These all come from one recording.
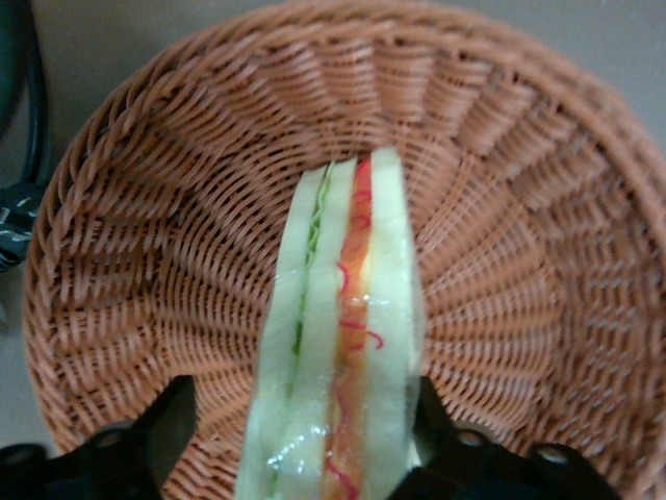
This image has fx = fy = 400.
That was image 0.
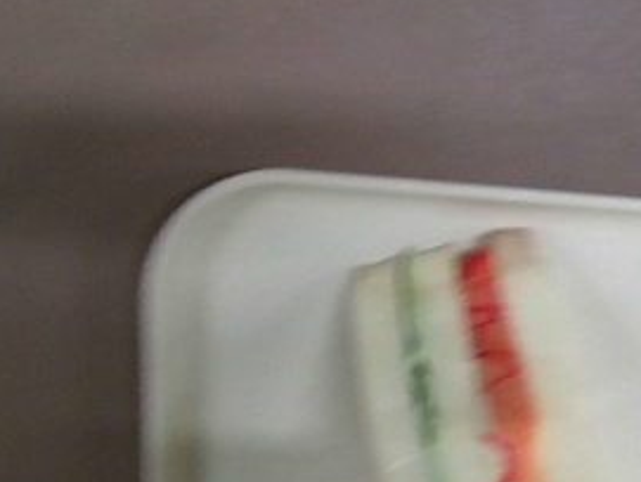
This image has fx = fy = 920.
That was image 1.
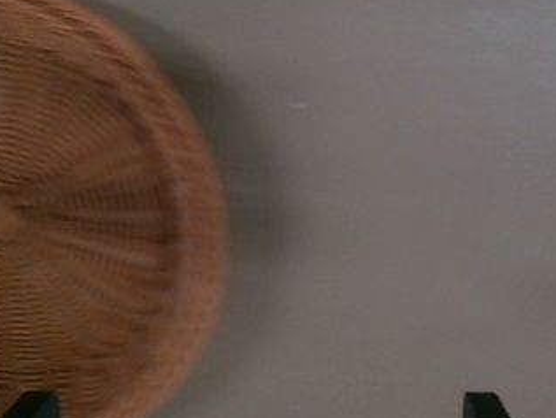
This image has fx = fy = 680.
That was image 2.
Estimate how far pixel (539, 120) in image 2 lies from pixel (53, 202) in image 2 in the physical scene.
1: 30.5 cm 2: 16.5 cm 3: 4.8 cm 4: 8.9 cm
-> 1
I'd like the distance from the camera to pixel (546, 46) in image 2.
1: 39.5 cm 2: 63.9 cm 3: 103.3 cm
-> 1
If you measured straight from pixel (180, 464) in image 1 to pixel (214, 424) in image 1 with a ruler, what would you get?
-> 1.5 cm.
